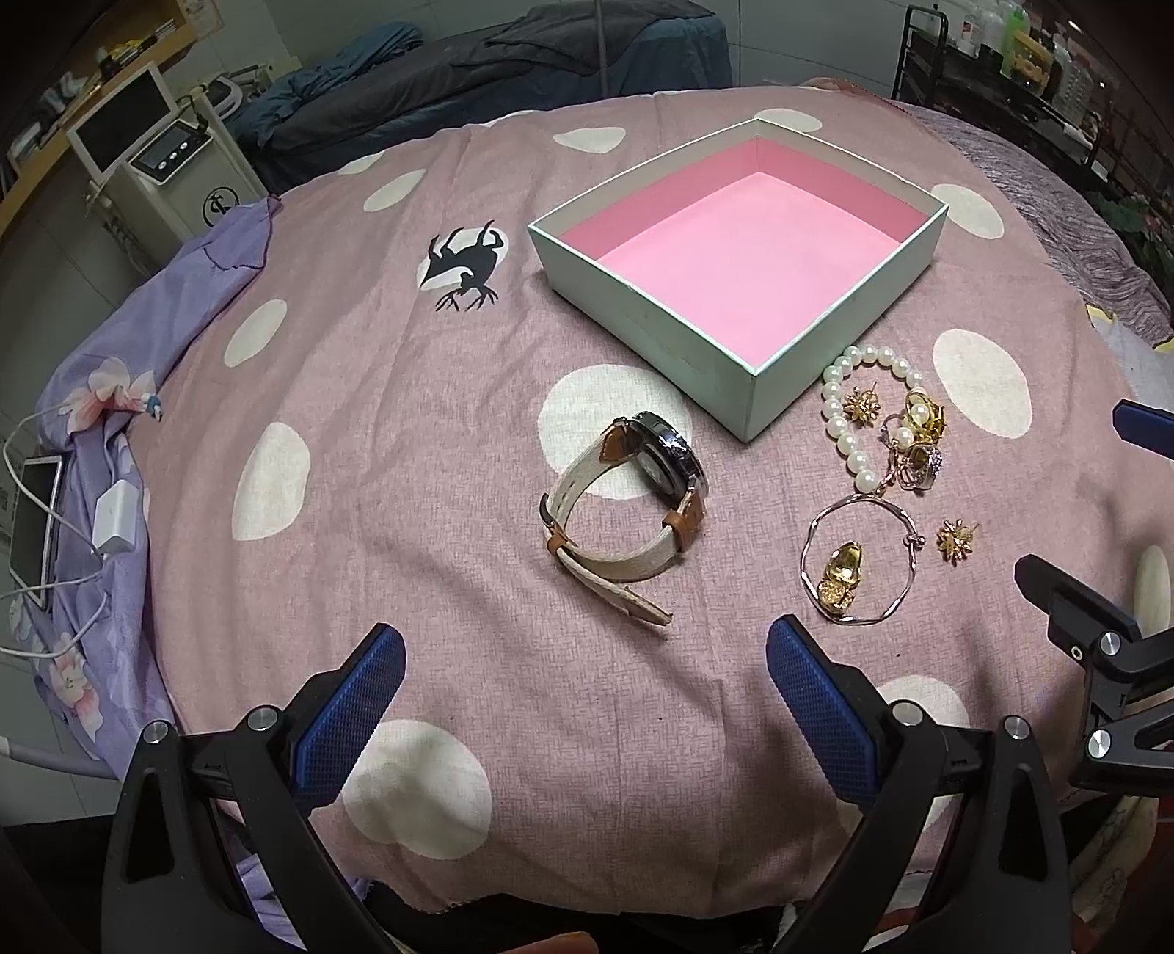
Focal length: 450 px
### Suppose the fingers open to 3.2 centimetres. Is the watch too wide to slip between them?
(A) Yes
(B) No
A

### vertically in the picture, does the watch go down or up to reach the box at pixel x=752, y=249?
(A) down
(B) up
B

